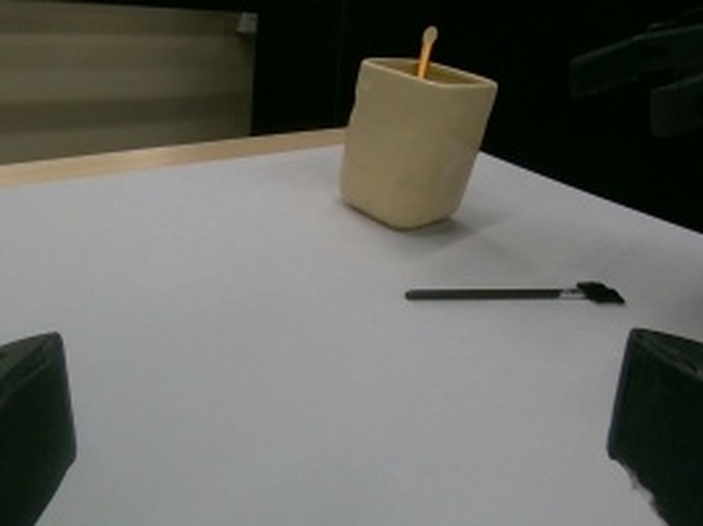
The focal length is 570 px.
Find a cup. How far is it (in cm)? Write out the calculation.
Pixel: (417, 117)
Edge pixels: (349, 126), (473, 161)
Apparent span = √((473 − 349)² + (161 − 126)²) = 129 px
True span ≈ 9.7 cm
Distance from the camera = focal length × true span ÷ apparent span = 570 × 9.7 ÷ 129 = 42.9 cm
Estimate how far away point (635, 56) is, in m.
0.343
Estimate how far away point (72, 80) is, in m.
1.460
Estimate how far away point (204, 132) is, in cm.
183.3
